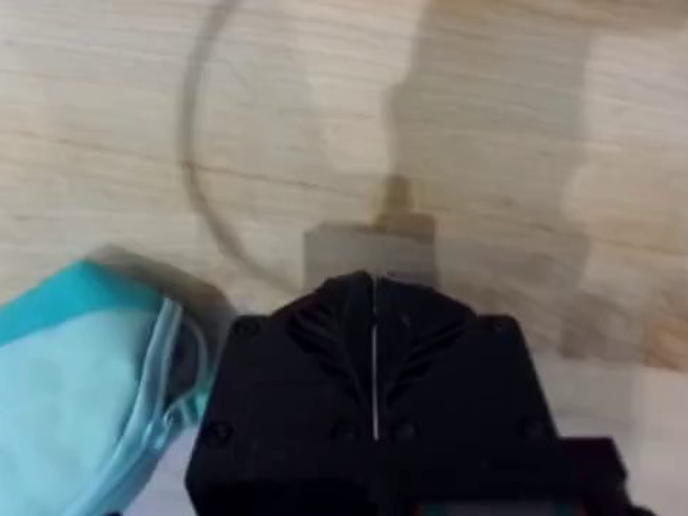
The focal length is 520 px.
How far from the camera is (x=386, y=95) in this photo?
0.187 m

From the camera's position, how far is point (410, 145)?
193 millimetres

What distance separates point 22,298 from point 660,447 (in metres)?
0.285

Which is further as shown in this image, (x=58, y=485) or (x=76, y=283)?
(x=76, y=283)

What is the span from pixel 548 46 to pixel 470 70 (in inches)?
1.06

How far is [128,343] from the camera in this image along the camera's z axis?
0.642 ft

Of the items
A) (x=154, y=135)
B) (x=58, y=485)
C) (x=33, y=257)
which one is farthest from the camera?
(x=33, y=257)

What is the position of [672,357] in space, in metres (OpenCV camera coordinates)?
(0.139, 0.042, 0.215)

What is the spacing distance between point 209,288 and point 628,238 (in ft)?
0.560

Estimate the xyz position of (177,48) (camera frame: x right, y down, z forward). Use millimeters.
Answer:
(-59, -75, 189)

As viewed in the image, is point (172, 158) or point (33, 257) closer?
point (172, 158)

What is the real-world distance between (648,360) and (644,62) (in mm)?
122

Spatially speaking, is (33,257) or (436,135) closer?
(436,135)

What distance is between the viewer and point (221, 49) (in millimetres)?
187

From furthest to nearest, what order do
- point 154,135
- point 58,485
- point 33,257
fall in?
point 33,257 → point 154,135 → point 58,485

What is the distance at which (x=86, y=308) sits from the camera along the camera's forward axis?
207 millimetres

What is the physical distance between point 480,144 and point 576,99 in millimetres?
36

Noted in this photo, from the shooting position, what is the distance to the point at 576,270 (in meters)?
0.205

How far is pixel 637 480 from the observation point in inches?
9.53

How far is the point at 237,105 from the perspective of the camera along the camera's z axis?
195 mm

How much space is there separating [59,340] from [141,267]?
0.041m

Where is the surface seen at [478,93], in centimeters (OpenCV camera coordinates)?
(4.8, -5.8, 18.3)

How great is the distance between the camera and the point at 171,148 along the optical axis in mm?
204
